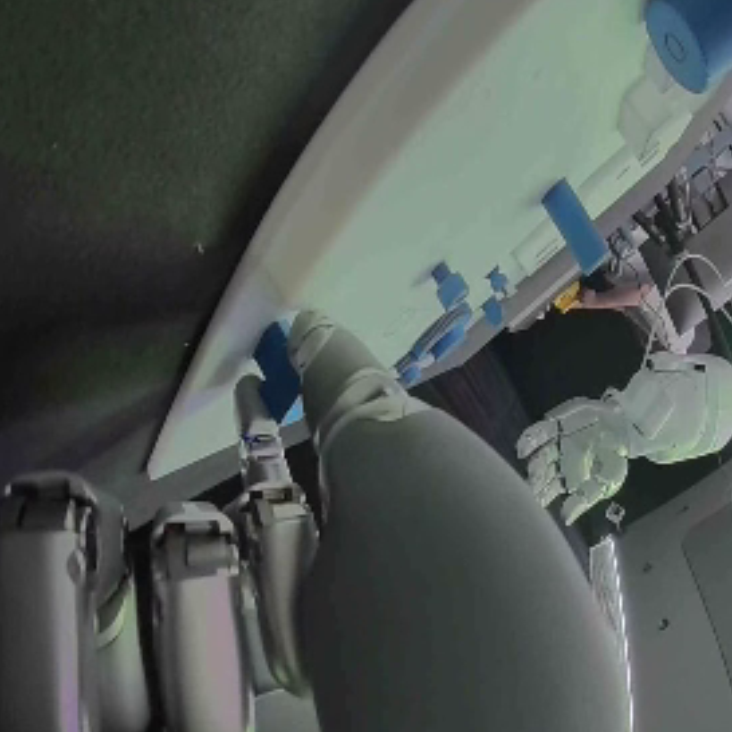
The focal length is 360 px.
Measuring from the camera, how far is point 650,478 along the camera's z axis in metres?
2.29

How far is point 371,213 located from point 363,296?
0.127 ft

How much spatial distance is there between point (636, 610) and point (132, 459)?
2.59 m

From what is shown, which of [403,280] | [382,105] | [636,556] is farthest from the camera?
[636,556]

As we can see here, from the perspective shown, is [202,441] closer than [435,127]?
No

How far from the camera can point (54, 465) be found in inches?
3.75

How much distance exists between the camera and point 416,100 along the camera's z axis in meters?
0.07

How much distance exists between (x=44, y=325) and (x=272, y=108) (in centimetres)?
6.3

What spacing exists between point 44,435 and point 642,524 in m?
3.27

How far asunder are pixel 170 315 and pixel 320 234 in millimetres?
47

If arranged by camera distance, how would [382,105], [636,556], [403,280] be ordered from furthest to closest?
[636,556] → [403,280] → [382,105]

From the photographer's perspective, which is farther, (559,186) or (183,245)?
(559,186)

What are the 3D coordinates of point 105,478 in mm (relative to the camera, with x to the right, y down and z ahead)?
(-115, 35, 131)

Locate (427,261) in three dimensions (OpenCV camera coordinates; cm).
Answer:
(2.4, -3.3, 13.9)

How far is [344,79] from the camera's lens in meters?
0.08

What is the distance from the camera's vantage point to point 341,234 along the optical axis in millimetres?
87

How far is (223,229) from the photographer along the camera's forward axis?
3.46 inches

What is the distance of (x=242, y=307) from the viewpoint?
10.5 cm

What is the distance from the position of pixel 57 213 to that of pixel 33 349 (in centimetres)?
3.1

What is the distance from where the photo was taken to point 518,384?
2.65 meters

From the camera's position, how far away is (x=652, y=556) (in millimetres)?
1896

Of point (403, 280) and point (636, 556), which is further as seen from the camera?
point (636, 556)

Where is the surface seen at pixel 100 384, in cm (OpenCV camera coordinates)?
(-7.9, 0.1, 9.1)
